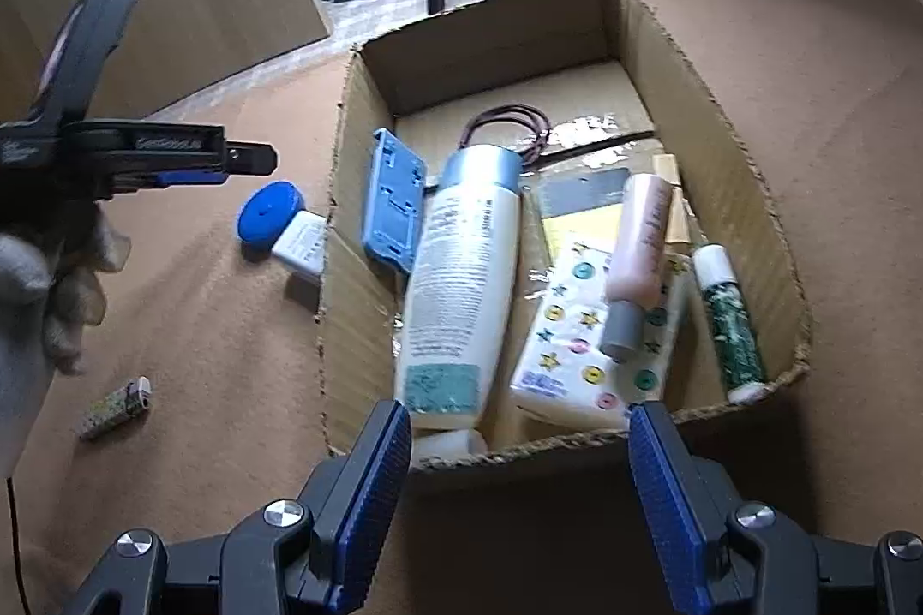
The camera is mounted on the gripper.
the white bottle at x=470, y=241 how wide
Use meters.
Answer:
0.045 meters
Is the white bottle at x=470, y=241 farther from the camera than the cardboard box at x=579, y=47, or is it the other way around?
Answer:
The cardboard box
